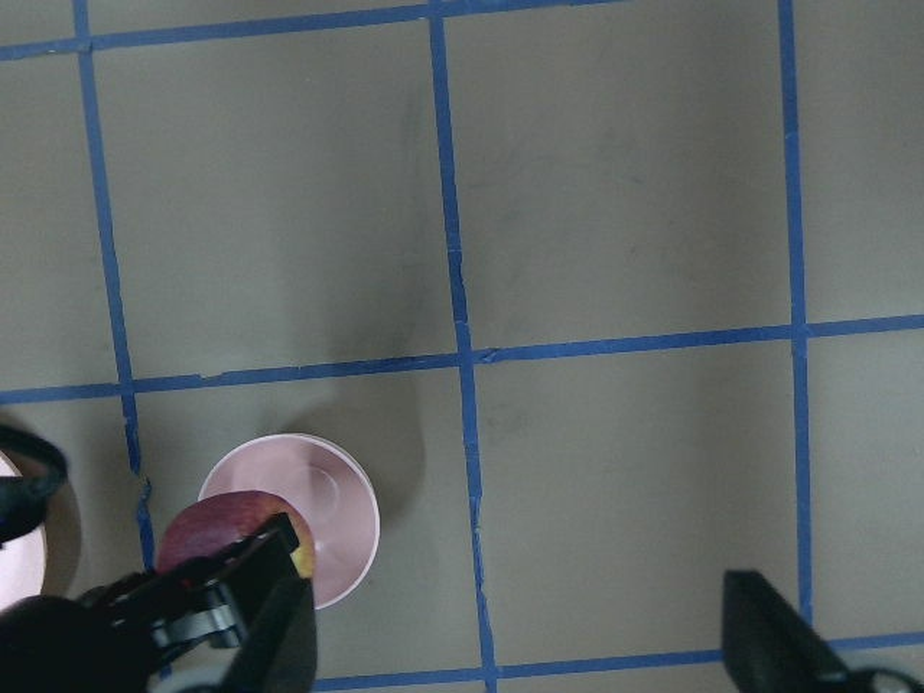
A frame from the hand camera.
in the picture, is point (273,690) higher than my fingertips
No.
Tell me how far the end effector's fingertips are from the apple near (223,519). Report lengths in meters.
approx 0.270 m
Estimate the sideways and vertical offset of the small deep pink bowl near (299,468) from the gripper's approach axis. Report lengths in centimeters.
Move 13.5 cm left and 6.3 cm down.
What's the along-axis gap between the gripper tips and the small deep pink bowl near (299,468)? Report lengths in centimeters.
31.9 cm more.
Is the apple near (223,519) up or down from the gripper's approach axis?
Go down.
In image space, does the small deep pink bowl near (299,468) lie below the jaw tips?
No.
